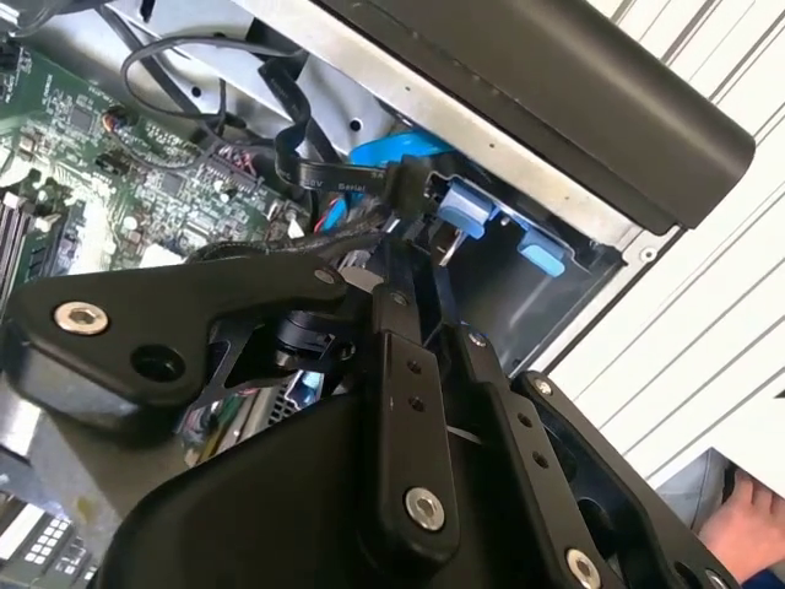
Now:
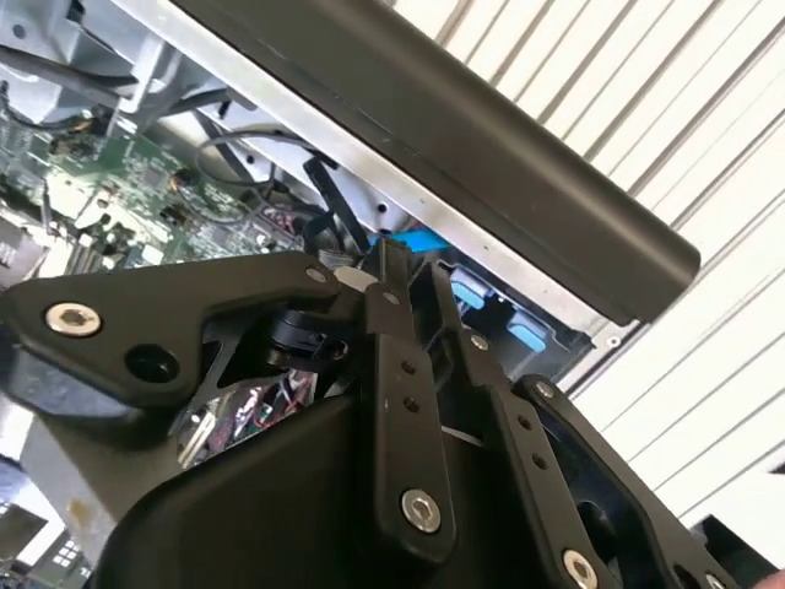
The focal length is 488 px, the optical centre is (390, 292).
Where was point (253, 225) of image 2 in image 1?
[207, 168]
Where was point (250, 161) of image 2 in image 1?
[196, 93]
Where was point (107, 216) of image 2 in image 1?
[35, 172]
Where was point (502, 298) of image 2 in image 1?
[508, 219]
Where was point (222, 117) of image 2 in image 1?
[146, 18]
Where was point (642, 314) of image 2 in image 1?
[683, 219]
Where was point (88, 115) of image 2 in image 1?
out of view
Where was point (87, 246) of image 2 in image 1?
[14, 207]
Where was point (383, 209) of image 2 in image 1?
[357, 126]
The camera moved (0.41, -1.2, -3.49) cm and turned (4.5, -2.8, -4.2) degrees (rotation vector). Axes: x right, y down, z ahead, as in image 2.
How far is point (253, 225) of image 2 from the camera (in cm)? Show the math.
Match in image 1: (207, 168)
Lens distortion: small
Without the rotation = (207, 168) rotated by (-4.5, 2.8, 4.2) degrees = (244, 198)
Shift in y = 198 - 225 = -27 px
Pixels from centre = 198 - 292 = -94 px
Depth = (focal length × move down - pixels from centre × move ahead) / shift = (488 × (-1.2) - (-94) × (-3.49)) / (-27) = (-585.6 - 328.06) / (-27) = -913.66 / (-27) = 33.8 cm
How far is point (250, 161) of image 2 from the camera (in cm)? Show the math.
Match in image 1: (196, 93)
Lens distortion: small
Without the rotation = (196, 93) rotated by (-4.5, 2.8, 4.2) degrees = (241, 127)
Shift in y = 127 - 161 = -34 px
Pixels from centre = 127 - 292 = -165 px
Depth = (focal length × move down - pixels from centre × move ahead) / shift = (488 × (-1.2) - (-165) × (-3.49)) / (-34) = (-585.6 - 575.85) / (-34) = -1161.45 / (-34) = 34.2 cm
